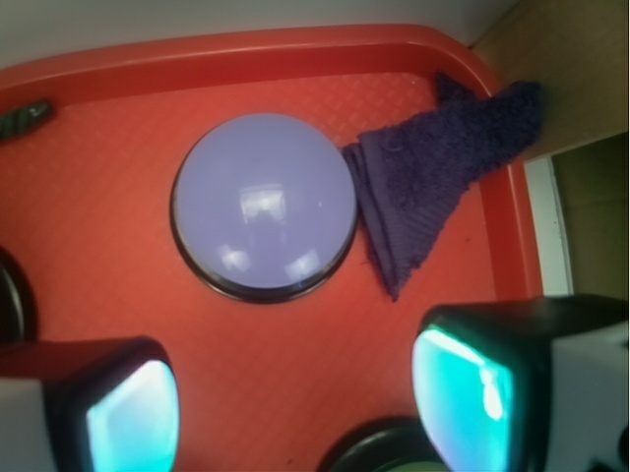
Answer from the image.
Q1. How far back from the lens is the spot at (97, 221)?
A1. approximately 14.8 cm

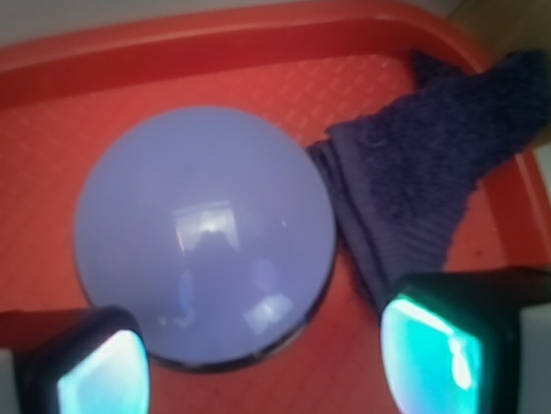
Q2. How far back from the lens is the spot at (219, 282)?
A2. approximately 8.0 cm

